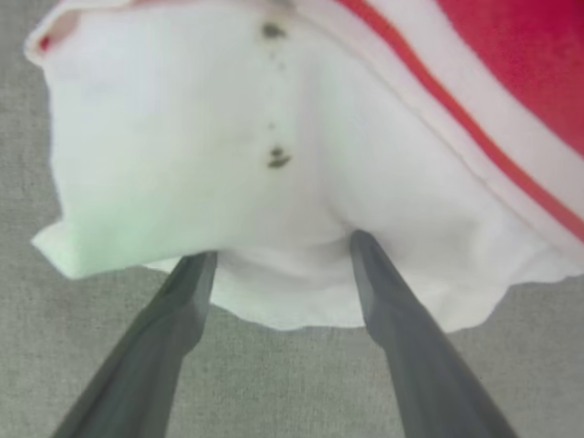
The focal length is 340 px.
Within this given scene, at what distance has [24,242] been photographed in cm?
12.2

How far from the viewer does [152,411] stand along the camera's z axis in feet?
0.210

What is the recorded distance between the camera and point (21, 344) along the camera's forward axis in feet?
0.435

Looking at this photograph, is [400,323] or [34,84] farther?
[34,84]

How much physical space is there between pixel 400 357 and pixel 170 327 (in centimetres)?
4.9

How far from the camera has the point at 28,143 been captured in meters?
0.113

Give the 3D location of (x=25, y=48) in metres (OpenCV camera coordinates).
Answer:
(-0.084, -0.054, 0.105)

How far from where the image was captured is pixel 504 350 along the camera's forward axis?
135 millimetres

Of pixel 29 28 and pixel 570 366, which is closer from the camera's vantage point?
pixel 29 28

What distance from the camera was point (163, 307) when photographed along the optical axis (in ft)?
0.254

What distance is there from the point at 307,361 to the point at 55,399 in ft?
0.349

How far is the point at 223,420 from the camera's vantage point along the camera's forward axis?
13.7 cm

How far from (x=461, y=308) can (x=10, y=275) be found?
167 millimetres

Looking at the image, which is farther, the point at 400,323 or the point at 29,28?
the point at 29,28

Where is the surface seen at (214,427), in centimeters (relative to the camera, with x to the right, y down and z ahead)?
(-3.2, 8.6, 13.8)

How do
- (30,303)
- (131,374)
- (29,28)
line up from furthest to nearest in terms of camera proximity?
(30,303)
(29,28)
(131,374)

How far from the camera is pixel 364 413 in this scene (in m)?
0.137

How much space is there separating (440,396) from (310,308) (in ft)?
0.208

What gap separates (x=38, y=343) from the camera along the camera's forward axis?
13.2 centimetres

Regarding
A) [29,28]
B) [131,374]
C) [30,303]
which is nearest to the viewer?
[131,374]

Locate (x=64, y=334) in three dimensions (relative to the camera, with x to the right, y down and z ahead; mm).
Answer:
(-88, 45, 130)

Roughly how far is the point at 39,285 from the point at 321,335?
0.107 meters
